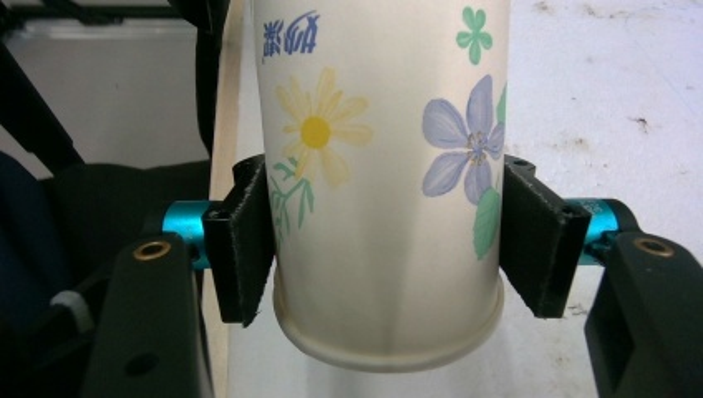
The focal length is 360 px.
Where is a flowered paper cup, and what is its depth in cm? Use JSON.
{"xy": [382, 174], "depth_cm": 7.5}
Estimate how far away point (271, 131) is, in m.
0.082
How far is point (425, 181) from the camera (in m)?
0.075
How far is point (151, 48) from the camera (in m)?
1.194
